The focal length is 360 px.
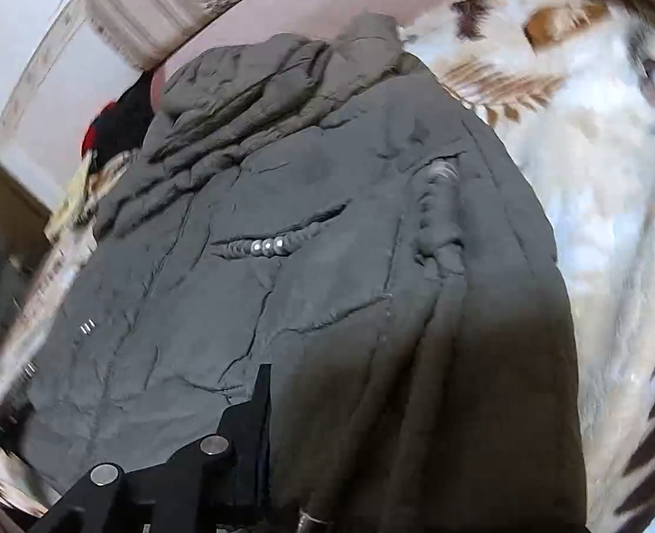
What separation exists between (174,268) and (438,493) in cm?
26.0

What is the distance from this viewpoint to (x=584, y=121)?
176 millimetres

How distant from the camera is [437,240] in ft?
0.447

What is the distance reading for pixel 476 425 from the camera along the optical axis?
82 mm

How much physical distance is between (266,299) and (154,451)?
10.0 centimetres

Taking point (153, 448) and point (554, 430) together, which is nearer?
point (554, 430)

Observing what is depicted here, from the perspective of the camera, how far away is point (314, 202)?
0.220 m

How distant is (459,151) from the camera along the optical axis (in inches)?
6.91

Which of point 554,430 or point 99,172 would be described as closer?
point 554,430

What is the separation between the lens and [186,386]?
17.4cm

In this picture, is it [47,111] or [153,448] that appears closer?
[153,448]

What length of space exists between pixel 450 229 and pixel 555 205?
6.6 centimetres

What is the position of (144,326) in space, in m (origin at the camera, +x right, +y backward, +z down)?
(-0.134, -0.240, 0.043)

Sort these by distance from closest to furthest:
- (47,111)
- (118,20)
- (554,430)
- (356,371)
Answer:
(554,430), (356,371), (118,20), (47,111)

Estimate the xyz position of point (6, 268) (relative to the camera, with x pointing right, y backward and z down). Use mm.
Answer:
(-1222, -982, -10)

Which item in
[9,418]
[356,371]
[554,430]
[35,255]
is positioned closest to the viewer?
[554,430]

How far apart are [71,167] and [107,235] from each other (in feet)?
3.370

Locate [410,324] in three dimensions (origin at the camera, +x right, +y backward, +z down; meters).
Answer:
(0.026, -0.112, 0.018)

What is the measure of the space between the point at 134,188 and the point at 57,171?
1.164 metres

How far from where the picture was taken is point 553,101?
204 millimetres

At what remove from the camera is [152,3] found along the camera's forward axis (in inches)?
22.66

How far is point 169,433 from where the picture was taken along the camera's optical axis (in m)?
0.155

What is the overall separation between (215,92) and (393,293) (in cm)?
36.1
